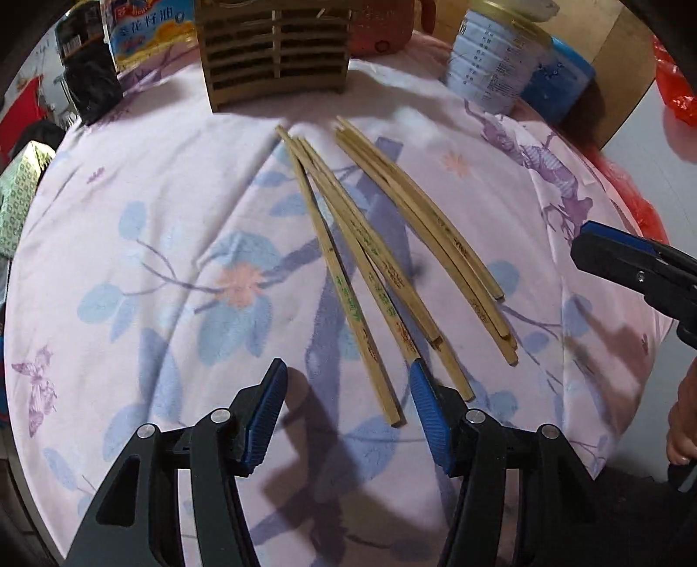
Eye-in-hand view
[INFO] camera range to pixel (432, 112): 24.1 cm
[INFO] spatial distance pixel (153, 143) to pixel (180, 220): 12.4 cm
[INFO] spatial distance pixel (376, 207) to pixel (364, 343): 9.1 cm
[INFO] nearer of pixel (376, 207) and pixel (138, 378): pixel (138, 378)
[INFO] front-most of pixel (153, 143), pixel (364, 343): pixel (364, 343)
[INFO] straight-line distance pixel (432, 112) to pixel (138, 378): 35.4 cm
